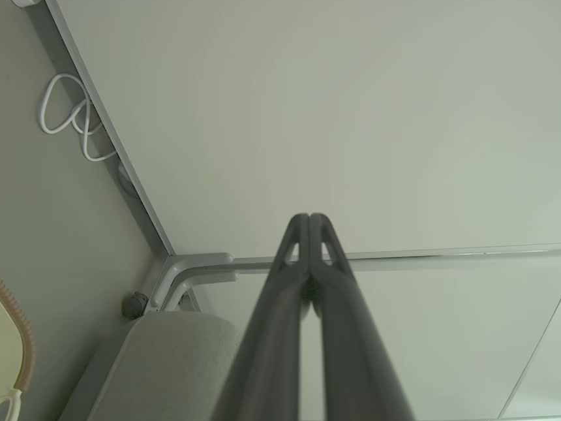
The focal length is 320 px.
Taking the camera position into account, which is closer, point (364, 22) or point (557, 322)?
point (364, 22)

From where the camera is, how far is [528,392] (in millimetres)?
1223

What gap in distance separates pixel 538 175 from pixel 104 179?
3.343 feet

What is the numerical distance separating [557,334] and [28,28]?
5.418 ft

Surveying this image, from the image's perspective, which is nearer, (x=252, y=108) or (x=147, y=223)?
(x=252, y=108)

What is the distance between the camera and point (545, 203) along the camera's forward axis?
0.70 metres

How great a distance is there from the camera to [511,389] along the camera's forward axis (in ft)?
4.06

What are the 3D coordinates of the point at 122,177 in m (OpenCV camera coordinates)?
(-0.399, -0.086, 0.857)

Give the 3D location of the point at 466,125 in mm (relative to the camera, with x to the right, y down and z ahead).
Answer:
(391, -178, 617)

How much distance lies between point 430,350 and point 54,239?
117.1 centimetres

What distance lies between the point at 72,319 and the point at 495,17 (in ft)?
3.21

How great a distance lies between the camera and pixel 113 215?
2.675 ft

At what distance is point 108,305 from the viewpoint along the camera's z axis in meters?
0.77

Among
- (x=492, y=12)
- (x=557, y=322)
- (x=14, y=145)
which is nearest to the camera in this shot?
(x=492, y=12)

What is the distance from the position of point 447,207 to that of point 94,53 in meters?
0.82

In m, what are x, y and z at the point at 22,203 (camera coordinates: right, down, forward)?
(-0.449, -0.012, 0.595)

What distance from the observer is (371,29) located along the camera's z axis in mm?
534

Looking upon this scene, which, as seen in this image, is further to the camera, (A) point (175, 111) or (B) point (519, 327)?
(B) point (519, 327)

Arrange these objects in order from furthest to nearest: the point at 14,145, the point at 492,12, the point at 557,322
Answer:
the point at 557,322 → the point at 14,145 → the point at 492,12

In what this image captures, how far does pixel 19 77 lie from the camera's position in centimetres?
60.1

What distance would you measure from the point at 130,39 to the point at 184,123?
0.17 metres

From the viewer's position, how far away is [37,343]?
59.0cm

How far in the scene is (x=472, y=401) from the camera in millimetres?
1317
